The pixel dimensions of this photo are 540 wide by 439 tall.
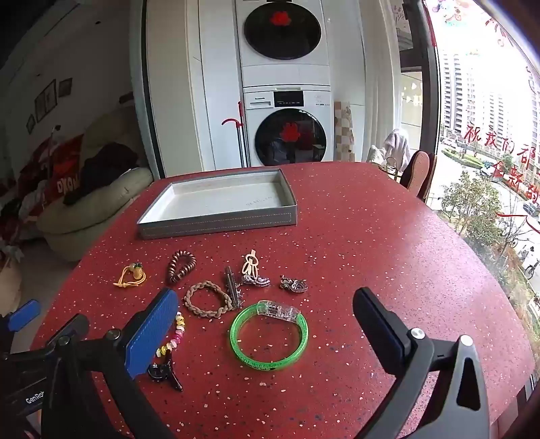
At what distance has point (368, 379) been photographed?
0.13 m

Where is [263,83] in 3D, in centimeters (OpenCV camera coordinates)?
(-0.4, -95.8, 110.4)

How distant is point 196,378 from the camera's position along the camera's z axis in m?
0.15

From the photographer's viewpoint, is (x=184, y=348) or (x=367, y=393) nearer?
(x=367, y=393)

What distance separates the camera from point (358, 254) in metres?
0.28

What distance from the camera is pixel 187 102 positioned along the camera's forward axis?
933 millimetres

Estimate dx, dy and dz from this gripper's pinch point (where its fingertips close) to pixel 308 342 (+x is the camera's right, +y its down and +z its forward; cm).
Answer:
(4.2, 7.2, 5.0)

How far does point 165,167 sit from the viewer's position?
1.15m

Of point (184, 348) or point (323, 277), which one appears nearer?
point (184, 348)

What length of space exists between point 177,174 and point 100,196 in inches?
19.86

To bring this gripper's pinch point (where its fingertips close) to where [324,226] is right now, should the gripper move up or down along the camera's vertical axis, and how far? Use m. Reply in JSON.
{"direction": "up", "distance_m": 0.043}

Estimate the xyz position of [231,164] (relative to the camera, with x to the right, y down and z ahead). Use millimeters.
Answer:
(-246, -490, 1466)

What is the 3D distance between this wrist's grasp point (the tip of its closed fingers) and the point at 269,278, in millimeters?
130

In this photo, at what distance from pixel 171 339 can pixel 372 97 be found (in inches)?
58.43

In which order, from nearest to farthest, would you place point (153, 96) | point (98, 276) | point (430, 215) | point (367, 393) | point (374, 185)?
point (367, 393)
point (98, 276)
point (430, 215)
point (374, 185)
point (153, 96)

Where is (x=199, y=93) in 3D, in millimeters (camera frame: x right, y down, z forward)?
(-408, -870, 1061)

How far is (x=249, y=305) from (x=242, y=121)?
1.14 metres

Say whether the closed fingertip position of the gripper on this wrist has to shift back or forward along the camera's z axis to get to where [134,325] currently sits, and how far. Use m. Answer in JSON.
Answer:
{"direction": "back", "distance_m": 0.060}

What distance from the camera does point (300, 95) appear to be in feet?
3.77

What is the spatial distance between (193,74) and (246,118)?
0.47 m

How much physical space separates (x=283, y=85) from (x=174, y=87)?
68.3cm

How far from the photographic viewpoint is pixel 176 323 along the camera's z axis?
0.660 ft

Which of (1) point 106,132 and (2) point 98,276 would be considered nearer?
(2) point 98,276

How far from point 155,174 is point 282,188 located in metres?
1.06

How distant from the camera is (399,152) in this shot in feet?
2.66

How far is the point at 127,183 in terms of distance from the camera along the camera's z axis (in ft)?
3.08

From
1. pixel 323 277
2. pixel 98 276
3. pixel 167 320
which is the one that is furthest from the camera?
pixel 98 276
